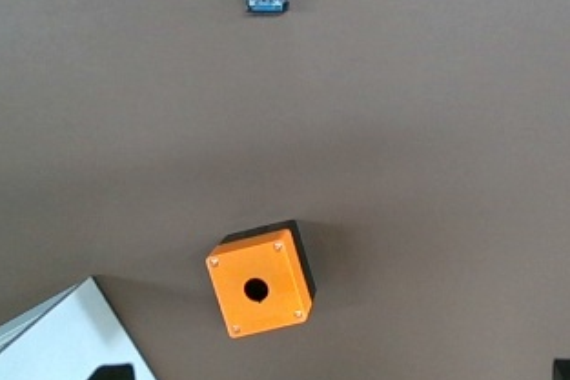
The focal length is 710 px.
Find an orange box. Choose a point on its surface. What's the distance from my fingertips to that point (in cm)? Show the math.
Where the fingertips would meet: pixel (345, 373), depth: about 16.4 cm
Orange box: pixel (261, 273), depth: about 61.2 cm
Forward = object depth - fingertip depth = 61.2 - 16.4 = 44.8 cm
Right of the fingertips: about -10.3 cm
Down from the fingertips: about 7.6 cm
Straight-line distance = sqrt(forward^2 + right^2 + down^2) = sqrt(44.8^2 + (-10.3)^2 + 7.6^2) = 46.6 cm
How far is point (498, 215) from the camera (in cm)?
65.7
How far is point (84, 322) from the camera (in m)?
0.63
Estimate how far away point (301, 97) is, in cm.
65.0
